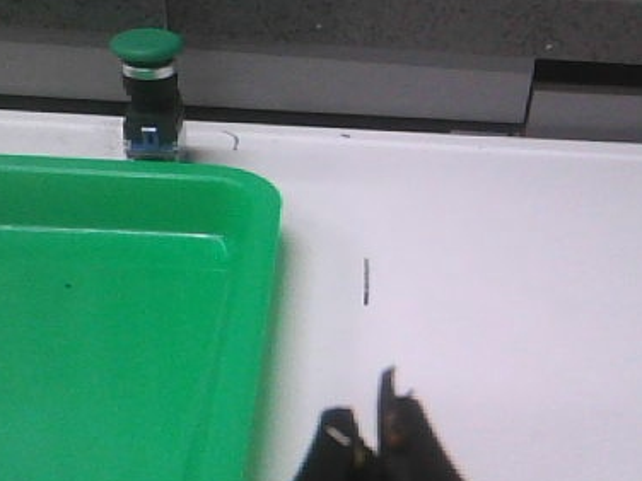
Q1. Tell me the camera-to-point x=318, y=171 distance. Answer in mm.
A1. 494

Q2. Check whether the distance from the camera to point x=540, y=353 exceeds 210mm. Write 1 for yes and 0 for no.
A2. 1

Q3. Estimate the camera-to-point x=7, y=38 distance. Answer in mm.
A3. 522

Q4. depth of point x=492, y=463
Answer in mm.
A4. 312

